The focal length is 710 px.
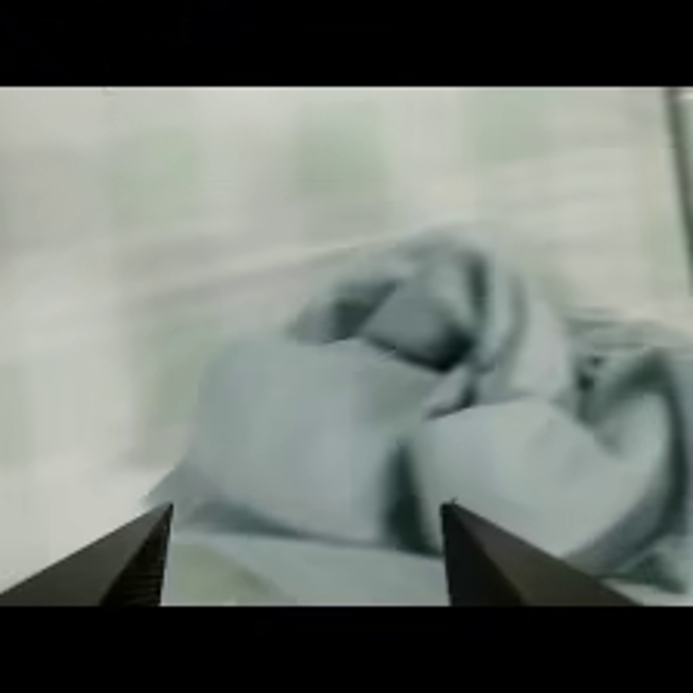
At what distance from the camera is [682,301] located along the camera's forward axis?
34.4cm

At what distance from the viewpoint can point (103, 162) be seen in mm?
304

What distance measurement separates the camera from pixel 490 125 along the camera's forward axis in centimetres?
33.8

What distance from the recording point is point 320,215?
1.051 feet

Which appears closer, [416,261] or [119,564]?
[119,564]

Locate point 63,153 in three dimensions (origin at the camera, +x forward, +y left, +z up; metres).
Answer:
(0.301, 0.101, 0.098)

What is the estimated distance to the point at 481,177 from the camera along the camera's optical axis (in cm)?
33.5

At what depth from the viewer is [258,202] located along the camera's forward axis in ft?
1.033

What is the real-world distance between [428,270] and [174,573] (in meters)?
0.169

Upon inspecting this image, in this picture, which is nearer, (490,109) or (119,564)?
(119,564)

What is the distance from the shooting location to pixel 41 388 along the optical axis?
0.953ft

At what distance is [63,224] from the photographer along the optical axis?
0.298 m

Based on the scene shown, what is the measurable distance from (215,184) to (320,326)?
0.255 ft

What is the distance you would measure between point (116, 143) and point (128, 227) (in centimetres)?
3.8

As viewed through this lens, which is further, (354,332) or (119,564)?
(354,332)

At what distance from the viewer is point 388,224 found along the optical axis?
0.325 metres

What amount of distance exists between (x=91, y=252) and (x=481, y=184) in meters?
0.181

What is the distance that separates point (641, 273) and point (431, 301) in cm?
11.5

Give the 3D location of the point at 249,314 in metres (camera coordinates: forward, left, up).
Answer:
(0.311, 0.023, 0.031)

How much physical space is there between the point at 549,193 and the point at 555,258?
3.2 centimetres

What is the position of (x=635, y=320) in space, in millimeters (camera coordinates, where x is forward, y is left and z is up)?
(340, -160, 31)
